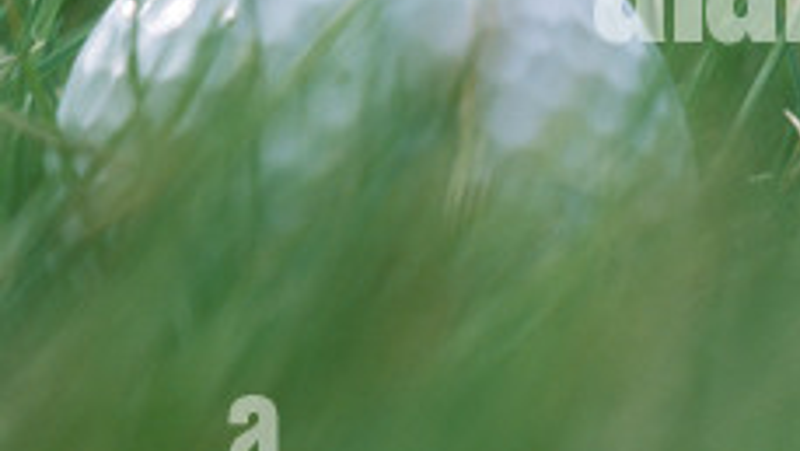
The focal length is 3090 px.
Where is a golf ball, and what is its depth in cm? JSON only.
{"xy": [382, 43], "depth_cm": 20.4}
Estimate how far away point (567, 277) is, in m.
0.189
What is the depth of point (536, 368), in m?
0.184
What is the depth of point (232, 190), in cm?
19.4
